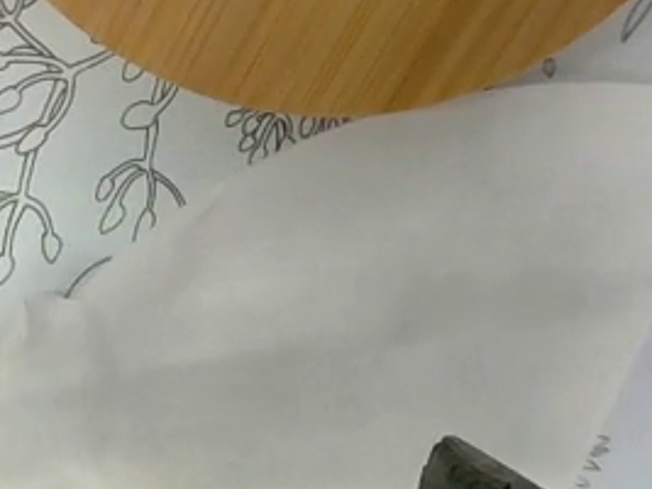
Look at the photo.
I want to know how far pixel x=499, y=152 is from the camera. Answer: 16.3 centimetres.
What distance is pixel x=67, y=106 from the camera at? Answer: 15.1 centimetres.
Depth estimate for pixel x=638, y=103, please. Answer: 16.5 centimetres.
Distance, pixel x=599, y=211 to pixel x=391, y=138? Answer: 3.8 centimetres.
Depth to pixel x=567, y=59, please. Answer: 16.1 centimetres.
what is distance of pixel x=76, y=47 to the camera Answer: 14.9 centimetres.
